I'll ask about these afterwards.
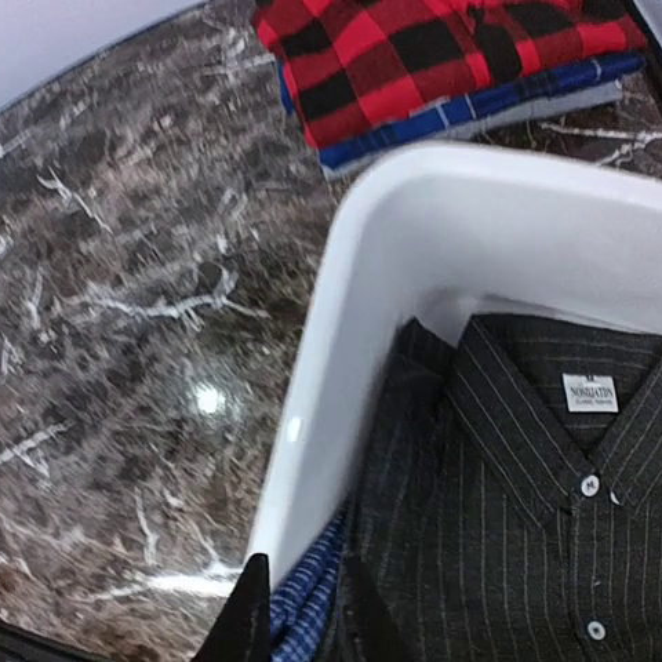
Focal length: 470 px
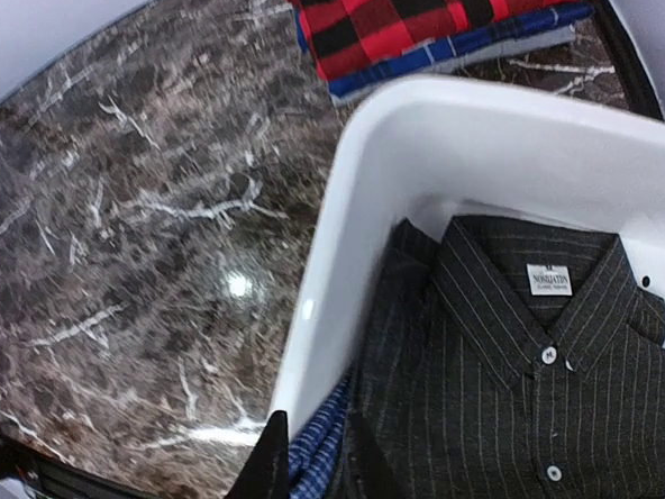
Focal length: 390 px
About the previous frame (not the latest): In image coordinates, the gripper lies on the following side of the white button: left.
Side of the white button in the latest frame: right.
